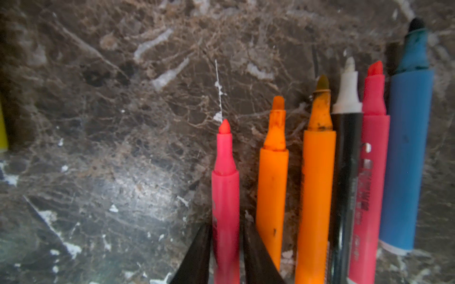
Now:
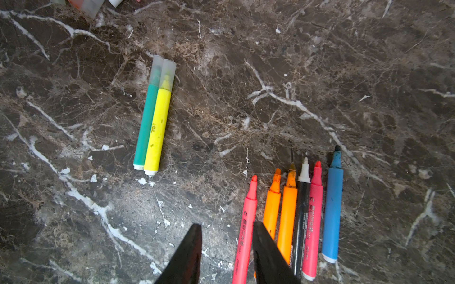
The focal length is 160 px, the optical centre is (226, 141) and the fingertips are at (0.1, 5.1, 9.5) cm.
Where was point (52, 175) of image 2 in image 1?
out of view
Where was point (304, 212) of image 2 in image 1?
[353, 176]
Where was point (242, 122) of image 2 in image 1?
out of view
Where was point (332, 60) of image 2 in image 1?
out of view
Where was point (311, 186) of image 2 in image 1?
[364, 120]
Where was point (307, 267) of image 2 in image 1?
[357, 272]
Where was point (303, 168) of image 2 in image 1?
[345, 84]
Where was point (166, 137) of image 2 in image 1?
[7, 64]
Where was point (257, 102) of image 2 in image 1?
out of view
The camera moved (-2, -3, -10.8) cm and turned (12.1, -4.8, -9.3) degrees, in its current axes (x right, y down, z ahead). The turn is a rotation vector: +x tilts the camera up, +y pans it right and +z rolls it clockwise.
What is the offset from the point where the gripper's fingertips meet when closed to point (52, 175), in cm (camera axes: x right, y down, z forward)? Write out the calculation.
Match in image 1: out of view, so can't triangulate
Estimated depth ≈ 20.6 cm
Right of the camera ≈ -22.6 cm
Down from the camera ≈ 4.1 cm
Offset = (right, down, depth) − fingertips = (-22.6, 4.1, 20.6) − (0.1, 5.1, 9.5) = (-22.7, -1.0, 11.1) cm
Between the fingers? no
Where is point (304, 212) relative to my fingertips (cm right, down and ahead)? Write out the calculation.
Match in image 1: (353, 176)
Lens distortion: small
Without the rotation = (353, 176) rotated by (-12.1, 4.8, 9.3) degrees = (378, 244)
Disparity in x = 378 − 304 = 74 px
Pixels from centre = 378 − 226 = 152 px
Depth = (focal length × move right − pixels from centre × move ahead) / disparity = (160 × (-2) − 152 × (-10.8)) / 74 = (-320 − (-1641.6)) / 74 = 1321.6 / 74 = 17.9 cm
Right of the camera ≈ 8.7 cm
Down from the camera ≈ 7.4 cm
Offset = (right, down, depth) − fingertips = (8.7, 7.4, 17.9) − (0.1, 5.1, 9.5) = (8.6, 2.3, 8.4) cm
Between the fingers? no
